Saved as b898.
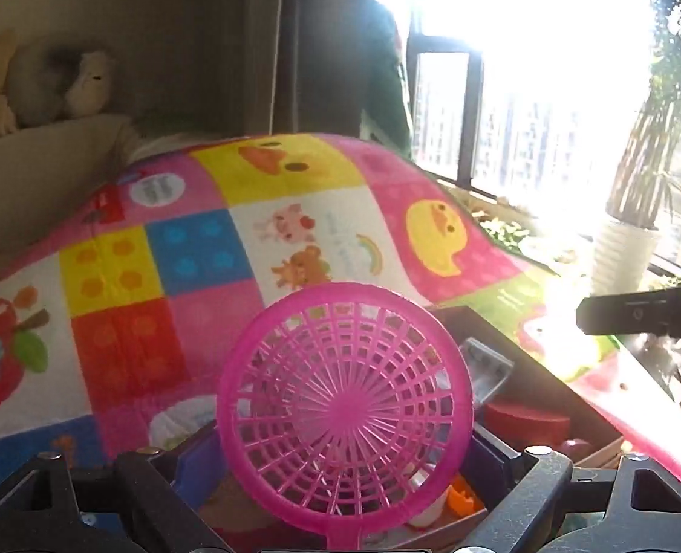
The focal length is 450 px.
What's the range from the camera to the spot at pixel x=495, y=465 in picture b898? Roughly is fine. around 0.11 meters
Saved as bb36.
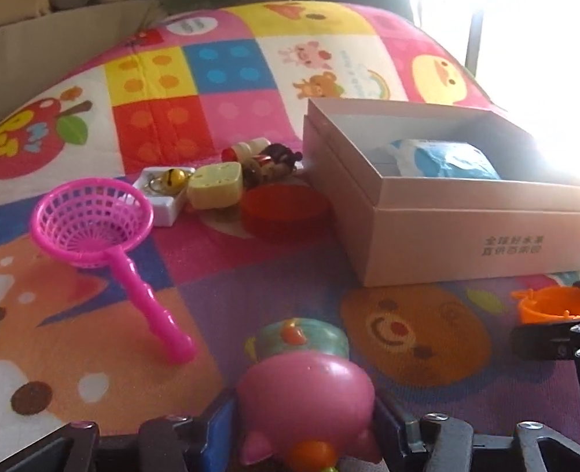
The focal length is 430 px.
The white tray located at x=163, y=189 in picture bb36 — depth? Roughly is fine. around 0.34 meters
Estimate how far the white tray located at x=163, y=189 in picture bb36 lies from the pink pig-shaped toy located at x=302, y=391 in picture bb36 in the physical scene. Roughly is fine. around 0.26 meters
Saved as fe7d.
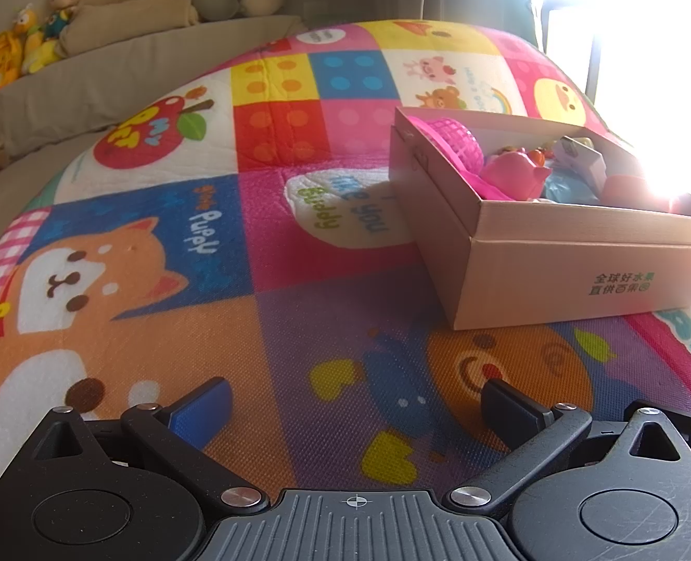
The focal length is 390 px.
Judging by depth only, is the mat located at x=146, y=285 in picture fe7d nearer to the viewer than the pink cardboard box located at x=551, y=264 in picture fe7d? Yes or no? no
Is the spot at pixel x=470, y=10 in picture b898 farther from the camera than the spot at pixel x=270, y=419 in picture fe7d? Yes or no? yes
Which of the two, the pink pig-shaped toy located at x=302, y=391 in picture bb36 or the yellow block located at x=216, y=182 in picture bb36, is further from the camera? the yellow block
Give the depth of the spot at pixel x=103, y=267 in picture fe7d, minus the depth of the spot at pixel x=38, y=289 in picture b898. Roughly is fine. -0.14 meters
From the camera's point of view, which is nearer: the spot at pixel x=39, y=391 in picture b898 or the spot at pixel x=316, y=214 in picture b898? the spot at pixel x=39, y=391 in picture b898
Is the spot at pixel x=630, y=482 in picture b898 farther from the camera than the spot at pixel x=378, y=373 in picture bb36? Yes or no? no
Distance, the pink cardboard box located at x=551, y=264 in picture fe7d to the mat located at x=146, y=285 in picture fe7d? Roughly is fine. around 0.23 meters
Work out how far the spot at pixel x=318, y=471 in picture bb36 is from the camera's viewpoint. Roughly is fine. around 0.11 meters
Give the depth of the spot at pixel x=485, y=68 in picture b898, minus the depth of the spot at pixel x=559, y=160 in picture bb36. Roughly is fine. 2.24 meters
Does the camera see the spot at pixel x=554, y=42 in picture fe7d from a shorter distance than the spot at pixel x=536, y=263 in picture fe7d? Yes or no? no
